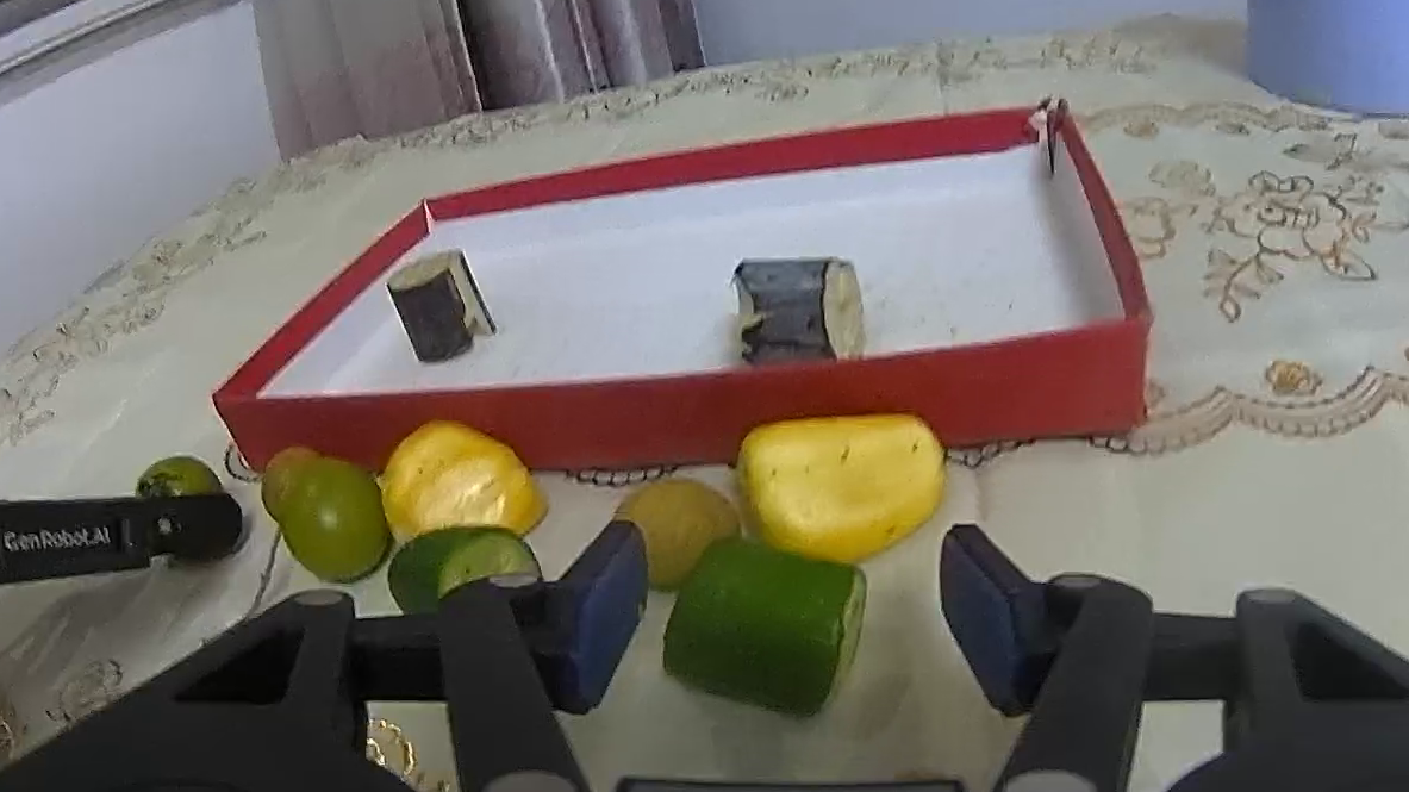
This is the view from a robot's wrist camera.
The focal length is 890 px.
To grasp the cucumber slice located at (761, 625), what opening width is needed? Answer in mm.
Best guess: 37 mm.

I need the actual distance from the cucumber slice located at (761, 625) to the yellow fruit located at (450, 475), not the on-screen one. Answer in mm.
113 mm

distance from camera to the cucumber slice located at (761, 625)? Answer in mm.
Approximately 164 mm.

